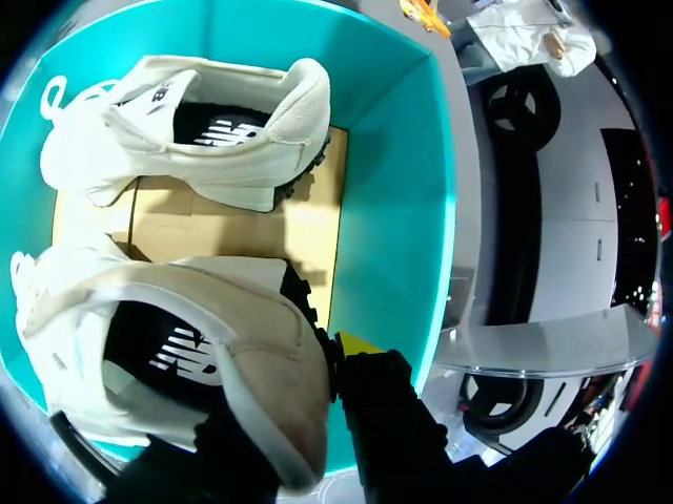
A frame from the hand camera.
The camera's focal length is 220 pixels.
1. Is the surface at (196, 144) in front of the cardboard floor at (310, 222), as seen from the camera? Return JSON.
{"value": true}
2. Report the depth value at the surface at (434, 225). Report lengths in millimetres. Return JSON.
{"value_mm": 109}
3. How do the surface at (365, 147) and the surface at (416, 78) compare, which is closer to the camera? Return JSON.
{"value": "surface at (416, 78)"}
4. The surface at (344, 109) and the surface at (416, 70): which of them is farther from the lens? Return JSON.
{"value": "surface at (344, 109)"}
